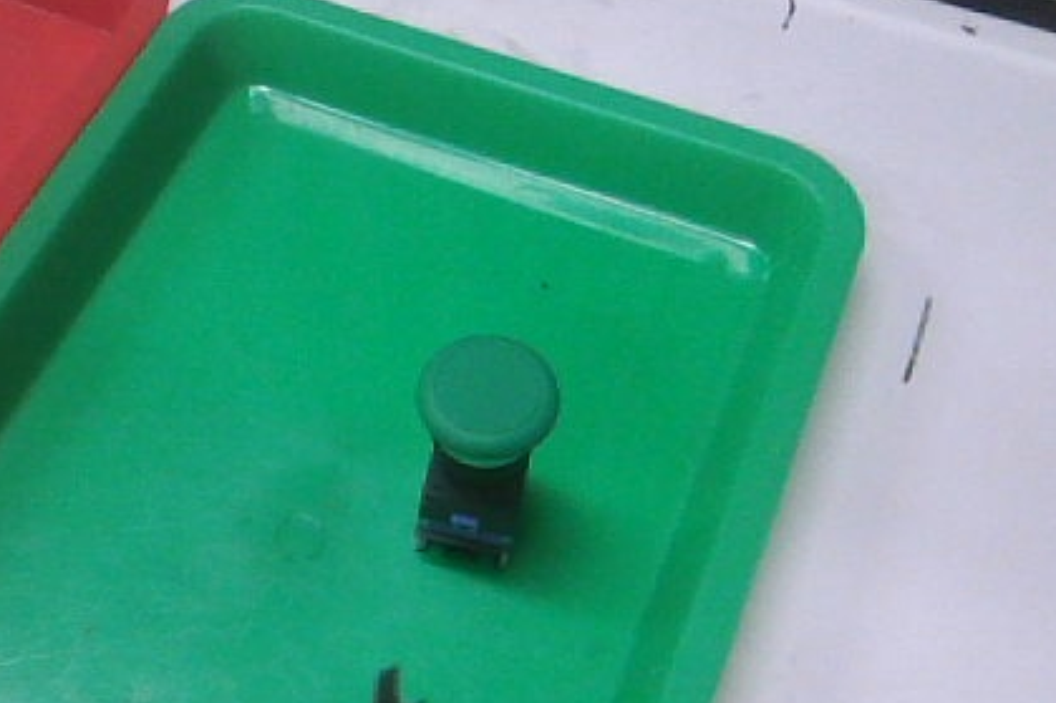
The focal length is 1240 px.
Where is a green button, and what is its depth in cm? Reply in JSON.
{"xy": [490, 394], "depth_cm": 32.8}
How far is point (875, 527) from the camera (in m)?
0.391
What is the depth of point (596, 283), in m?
0.439
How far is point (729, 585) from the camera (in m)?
0.351
